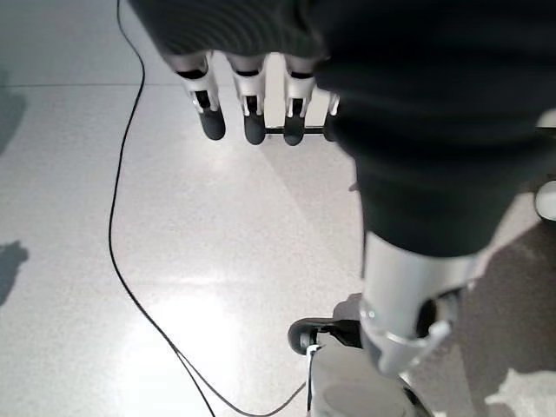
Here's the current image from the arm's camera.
The range from the camera to the spot at (170, 234) is 21.6 inches.
From the viewpoint of this photo, the spot at (486, 299) is 19.1 inches away.
In this image, the depth of the spot at (49, 388) is roughly 19.2 inches.
The direct distance between the spot at (49, 388) and the spot at (281, 362) works out to 16.8 inches.
From the viewpoint of this photo, the spot at (501, 311) is 18.8 inches away.
distance from the spot at (45, 188) to the spot at (501, 311) is roughly 38.0 inches
The depth of the spot at (45, 188) exceeds that of the spot at (281, 362) by 5.9 inches.
